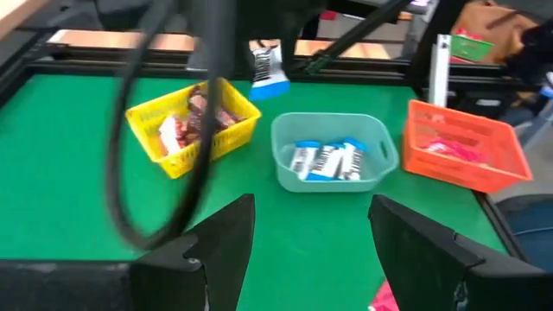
more distant: the surface at <251, 132> or the surface at <327, 225>: the surface at <251, 132>
the surface at <478, 55> depth from viewpoint: 856 mm
viewer distance to the surface at <311, 72>: 526 mm
larger camera distance the surface at <386, 59> or the surface at <462, 131>: the surface at <386, 59>
the surface at <356, 124> camera range: 406 mm
the surface at <356, 124> distance from the surface at <251, 132>: 153 mm
